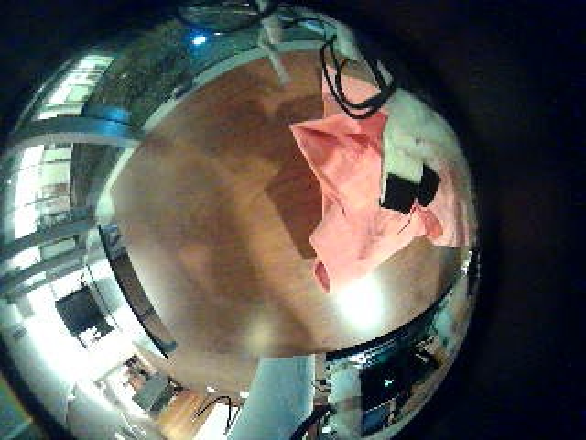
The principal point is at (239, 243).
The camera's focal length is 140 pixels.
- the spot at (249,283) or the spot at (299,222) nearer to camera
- The spot at (299,222) is in front.
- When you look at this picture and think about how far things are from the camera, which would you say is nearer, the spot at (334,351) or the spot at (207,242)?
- Looks like the spot at (207,242).
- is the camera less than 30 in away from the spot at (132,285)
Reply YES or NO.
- NO
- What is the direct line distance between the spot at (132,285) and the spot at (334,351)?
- The distance is about 106.9 in.
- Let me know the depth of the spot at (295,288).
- I'd estimate 8.0 in.
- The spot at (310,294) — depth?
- 7.7 in or so.
